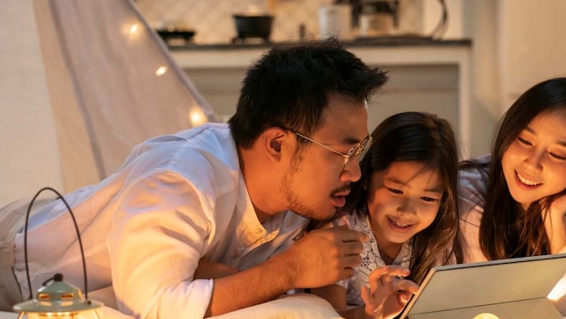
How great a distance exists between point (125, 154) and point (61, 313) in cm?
189

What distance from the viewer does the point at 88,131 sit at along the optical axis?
10.2 feet

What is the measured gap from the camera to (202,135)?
185cm

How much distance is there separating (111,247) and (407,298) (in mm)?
557

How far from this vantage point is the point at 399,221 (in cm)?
195

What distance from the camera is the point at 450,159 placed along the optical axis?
202 centimetres

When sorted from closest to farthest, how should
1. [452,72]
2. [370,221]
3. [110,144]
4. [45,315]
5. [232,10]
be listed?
[45,315]
[370,221]
[110,144]
[452,72]
[232,10]

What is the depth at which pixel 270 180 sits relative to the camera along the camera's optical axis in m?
1.79

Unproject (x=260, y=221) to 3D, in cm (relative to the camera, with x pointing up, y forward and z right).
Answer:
(-13, 190, -5)

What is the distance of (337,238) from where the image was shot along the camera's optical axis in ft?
5.66

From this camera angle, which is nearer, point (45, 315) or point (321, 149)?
point (45, 315)

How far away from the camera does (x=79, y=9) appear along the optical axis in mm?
3042

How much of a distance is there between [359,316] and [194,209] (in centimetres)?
44

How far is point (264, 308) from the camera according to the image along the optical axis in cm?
167

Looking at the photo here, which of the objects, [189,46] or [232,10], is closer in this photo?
[189,46]

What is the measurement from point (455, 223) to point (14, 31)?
183cm

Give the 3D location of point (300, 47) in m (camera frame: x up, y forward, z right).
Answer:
(0.22, 1.85, 0.04)

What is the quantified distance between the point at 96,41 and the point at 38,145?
0.51m

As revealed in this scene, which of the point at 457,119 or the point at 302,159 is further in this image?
the point at 457,119

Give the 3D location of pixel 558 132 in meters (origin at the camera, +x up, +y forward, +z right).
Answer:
(0.06, 2.15, 0.64)

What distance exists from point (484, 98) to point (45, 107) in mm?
2597

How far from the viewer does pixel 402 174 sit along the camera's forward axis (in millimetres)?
1968

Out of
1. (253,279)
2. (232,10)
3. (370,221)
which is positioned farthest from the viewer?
(232,10)
